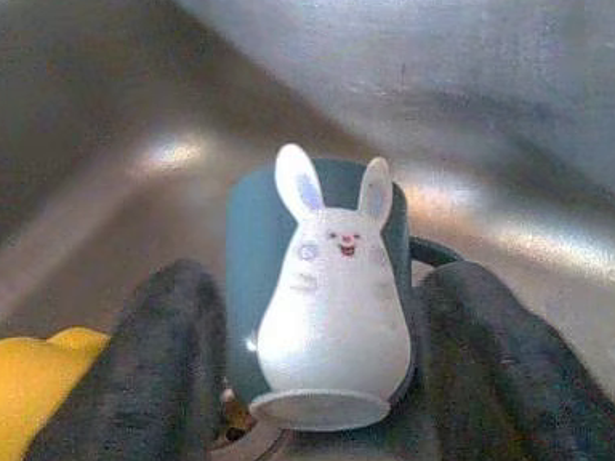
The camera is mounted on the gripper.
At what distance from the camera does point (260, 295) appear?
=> 245 mm.
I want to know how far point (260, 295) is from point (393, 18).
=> 128 mm.
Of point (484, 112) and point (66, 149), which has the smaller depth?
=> Point (484, 112).
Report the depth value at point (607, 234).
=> 271 mm.
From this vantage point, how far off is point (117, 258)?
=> 389 mm.
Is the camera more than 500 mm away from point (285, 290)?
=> No.
